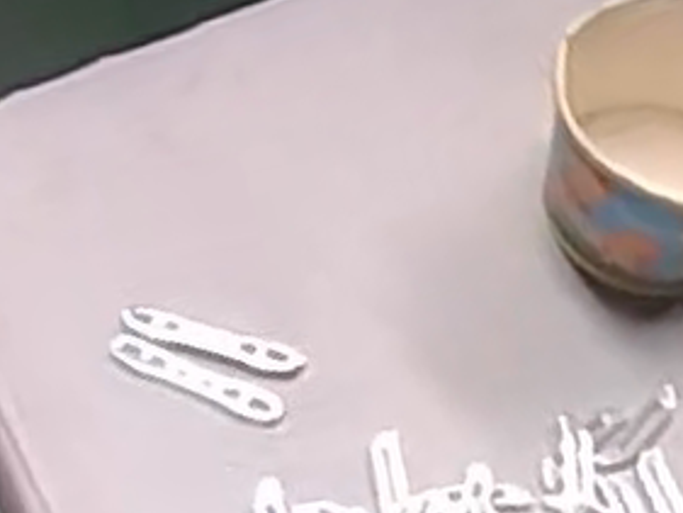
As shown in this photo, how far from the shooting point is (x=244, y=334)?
633 millimetres

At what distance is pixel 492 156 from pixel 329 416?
127 millimetres

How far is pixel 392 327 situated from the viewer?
65.3 cm

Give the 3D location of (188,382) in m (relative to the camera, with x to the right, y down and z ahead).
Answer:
(-0.056, 0.046, 0.625)

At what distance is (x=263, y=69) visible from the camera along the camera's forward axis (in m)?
0.702

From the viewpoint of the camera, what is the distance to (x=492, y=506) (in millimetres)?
606

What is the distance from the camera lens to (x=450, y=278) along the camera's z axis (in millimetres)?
660

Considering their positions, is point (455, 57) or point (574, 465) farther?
point (455, 57)

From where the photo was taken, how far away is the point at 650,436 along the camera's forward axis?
2.051ft

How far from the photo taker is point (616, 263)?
63.6 cm

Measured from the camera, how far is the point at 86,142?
685mm

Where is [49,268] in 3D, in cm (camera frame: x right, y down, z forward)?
(-11.3, 0.5, 65.7)

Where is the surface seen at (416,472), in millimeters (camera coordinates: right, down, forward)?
(26, 76, 617)

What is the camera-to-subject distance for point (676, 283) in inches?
25.19

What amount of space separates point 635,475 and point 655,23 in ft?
0.536

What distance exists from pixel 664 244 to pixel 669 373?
0.165 feet

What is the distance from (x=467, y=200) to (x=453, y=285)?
35 mm

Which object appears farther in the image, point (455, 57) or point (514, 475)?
point (455, 57)

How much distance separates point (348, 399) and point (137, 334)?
81mm

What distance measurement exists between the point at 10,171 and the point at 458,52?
0.187 meters
